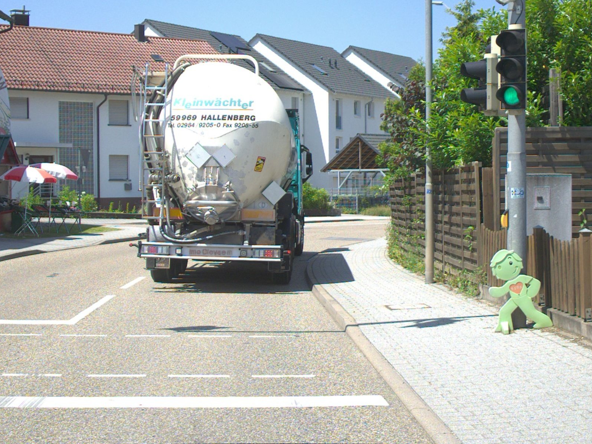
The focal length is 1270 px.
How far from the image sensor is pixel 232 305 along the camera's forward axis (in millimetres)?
18370

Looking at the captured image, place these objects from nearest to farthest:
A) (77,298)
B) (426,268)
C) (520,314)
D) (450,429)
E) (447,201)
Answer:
(450,429), (520,314), (77,298), (447,201), (426,268)

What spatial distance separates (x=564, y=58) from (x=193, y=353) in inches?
313

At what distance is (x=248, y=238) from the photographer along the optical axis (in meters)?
20.6

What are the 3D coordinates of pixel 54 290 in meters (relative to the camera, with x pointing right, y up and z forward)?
(-3.90, -1.10, 20.41)

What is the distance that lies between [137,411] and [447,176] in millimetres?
12882

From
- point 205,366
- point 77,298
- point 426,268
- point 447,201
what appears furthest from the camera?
point 426,268

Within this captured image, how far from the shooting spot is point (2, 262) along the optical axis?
26.0 metres

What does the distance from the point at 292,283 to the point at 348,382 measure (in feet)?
38.1

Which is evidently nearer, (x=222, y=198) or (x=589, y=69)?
(x=589, y=69)

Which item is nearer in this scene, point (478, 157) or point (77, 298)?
point (478, 157)

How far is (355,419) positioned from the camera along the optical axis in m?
8.94

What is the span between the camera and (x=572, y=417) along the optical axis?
331 inches

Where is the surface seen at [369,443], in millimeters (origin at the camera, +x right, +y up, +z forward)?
(465, -1395, 8048)

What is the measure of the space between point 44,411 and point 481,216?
981 centimetres

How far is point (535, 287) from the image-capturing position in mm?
12857

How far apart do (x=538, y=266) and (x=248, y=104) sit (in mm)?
7501

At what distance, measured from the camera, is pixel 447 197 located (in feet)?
69.5

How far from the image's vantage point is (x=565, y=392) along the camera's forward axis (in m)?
9.49

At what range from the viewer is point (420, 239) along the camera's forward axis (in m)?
24.8

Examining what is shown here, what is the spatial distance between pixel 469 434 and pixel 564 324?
16.4 feet

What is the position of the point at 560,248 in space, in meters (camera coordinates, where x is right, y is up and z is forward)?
(2.74, -0.28, 13.17)
